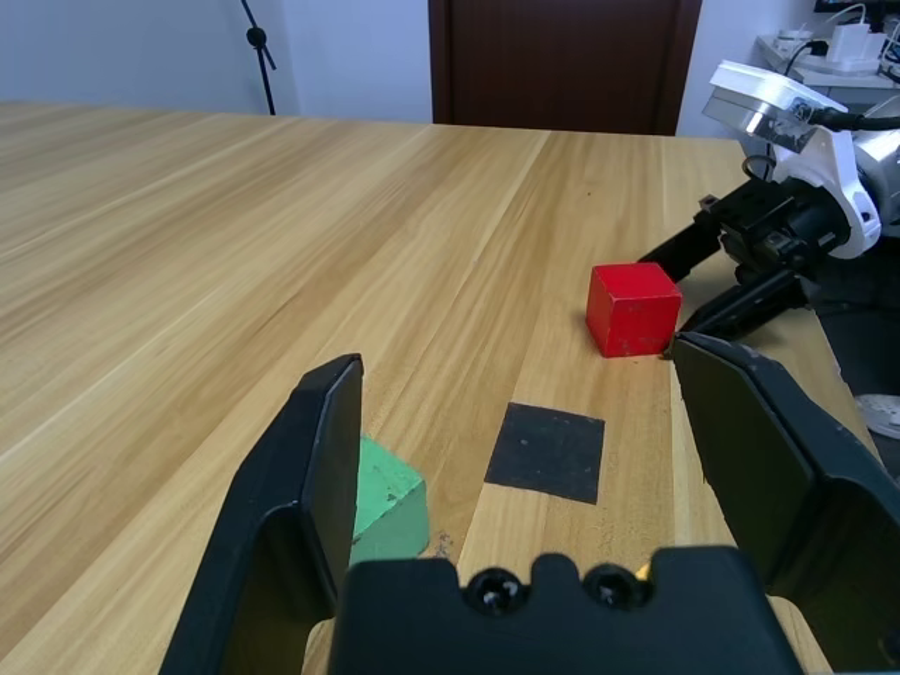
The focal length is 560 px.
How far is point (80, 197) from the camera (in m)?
0.52
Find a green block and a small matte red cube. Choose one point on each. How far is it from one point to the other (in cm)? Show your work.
Green block: pixel (391, 506), depth ~ 18.8 cm
Small matte red cube: pixel (633, 298), depth ~ 29.7 cm
Offset across the image ~ 14.2 cm
Depth offset = 29.7 - 18.8 = 10.9 cm
Distance = sqrt(offset across the image**2 + depth offset**2) = sqrt(14.2**2 + 10.9**2) = 17.9 cm
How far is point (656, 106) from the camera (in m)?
1.74
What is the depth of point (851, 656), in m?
0.07
